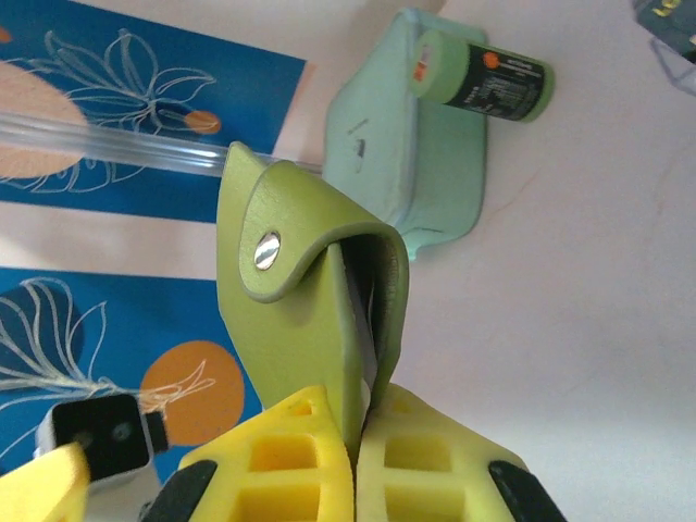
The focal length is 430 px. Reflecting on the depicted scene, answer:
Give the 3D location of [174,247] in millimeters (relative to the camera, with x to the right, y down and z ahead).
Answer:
(-300, -24, 746)

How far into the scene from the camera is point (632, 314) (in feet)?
0.86

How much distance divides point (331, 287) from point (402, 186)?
12.37 inches

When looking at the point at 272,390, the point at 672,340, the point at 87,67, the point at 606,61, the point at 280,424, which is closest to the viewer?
the point at 280,424

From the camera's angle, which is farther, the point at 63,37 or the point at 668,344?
the point at 63,37

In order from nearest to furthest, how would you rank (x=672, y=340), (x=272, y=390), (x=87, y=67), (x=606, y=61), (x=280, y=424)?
1. (x=280, y=424)
2. (x=272, y=390)
3. (x=672, y=340)
4. (x=606, y=61)
5. (x=87, y=67)

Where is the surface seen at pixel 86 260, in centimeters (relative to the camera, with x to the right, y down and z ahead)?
(-42.1, -0.1, 68.9)

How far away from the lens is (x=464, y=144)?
1.308 ft

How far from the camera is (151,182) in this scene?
2.529 feet

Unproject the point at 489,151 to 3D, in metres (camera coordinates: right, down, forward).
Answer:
(0.138, -0.105, 0.408)

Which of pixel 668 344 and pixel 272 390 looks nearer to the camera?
pixel 272 390

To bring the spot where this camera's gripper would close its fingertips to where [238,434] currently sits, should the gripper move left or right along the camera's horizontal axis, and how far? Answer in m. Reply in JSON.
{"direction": "left", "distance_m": 0.020}

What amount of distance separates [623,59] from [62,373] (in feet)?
2.48

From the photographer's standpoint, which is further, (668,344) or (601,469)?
(601,469)

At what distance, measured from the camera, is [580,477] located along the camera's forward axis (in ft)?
0.94

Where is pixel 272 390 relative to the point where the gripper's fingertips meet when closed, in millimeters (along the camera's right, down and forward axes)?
(-23, 5, 31)

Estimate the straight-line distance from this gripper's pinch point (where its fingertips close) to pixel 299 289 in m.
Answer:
0.03

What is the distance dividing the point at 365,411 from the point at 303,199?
4.7 cm

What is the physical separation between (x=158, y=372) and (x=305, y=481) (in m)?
0.69

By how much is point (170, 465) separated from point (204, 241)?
367mm

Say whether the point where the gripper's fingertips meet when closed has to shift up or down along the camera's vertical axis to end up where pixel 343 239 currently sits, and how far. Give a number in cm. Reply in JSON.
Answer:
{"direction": "up", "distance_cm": 3.8}

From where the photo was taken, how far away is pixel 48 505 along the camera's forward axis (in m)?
0.11

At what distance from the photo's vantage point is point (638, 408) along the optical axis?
255 millimetres

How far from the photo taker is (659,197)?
0.833 ft

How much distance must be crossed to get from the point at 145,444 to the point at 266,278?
0.17m

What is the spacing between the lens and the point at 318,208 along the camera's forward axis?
0.09 metres

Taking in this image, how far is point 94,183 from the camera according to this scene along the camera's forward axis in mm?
733
